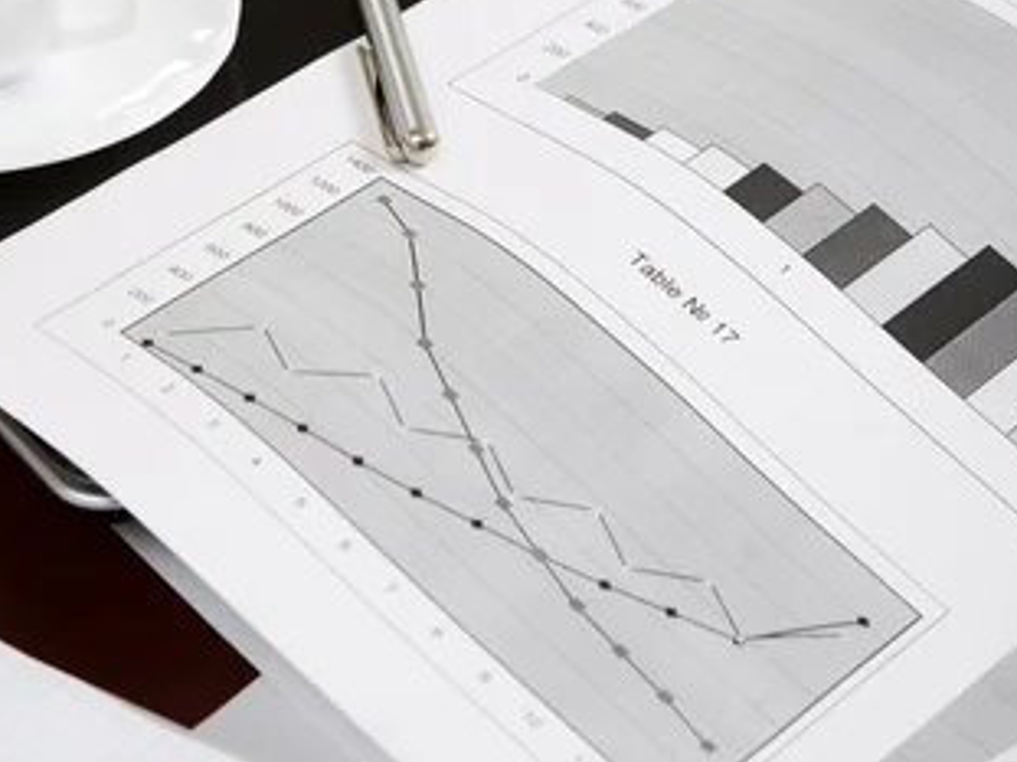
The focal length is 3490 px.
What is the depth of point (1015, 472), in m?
0.753
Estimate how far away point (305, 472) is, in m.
0.745
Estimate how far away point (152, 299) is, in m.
0.781
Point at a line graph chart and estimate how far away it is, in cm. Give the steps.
Pixel: (531, 485)
Edge pixels: (224, 237), (812, 701)
Span in the image = √((812 − 224)² + (701 − 237)²) = 749 px
Physical span ≈ 16.0 cm
Depth = focal length × physical span / span in the image = 3490 × 16.0 / 749 = 74.6 cm
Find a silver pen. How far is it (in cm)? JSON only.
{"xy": [380, 17], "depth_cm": 85.5}
